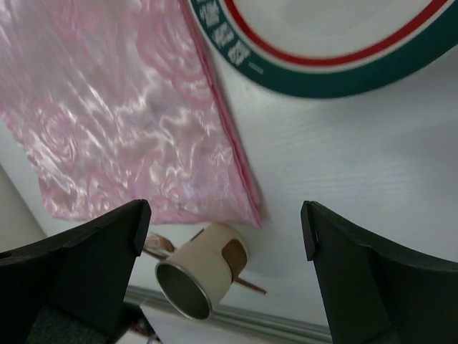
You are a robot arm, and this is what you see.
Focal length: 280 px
Along the approach axis only, how far from the fingertips to the green-edged plate at x=315, y=80? [mm] Roughly is fine. Digits only. 86
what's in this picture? A wrist or gripper camera view of a pale tabletop with a shiny pink patterned cloth, part of a round plate with a green rim and red ring, a small beige cup, and two dark gripper fingers at the bottom.
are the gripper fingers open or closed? open
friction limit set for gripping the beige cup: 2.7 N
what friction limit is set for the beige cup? The friction limit for the beige cup is set to 2.7 N.
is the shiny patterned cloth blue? no, it's pink
Can you see if the green-edged plate at x=315, y=80 is left of the fingertips? Reply YES or NO. NO.
